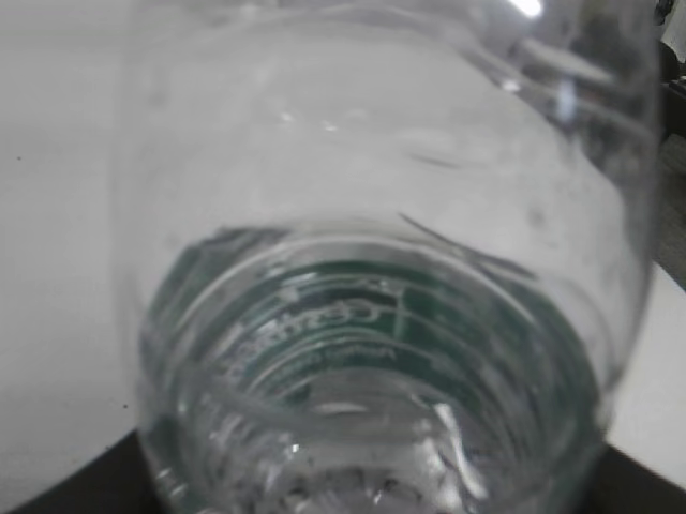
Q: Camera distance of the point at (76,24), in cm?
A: 34.0 centimetres
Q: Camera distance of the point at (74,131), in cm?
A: 25.7 centimetres
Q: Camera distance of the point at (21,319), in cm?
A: 17.6 centimetres
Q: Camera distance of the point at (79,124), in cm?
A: 26.2 centimetres
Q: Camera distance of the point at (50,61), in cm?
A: 29.9 centimetres
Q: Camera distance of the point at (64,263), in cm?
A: 19.6 centimetres
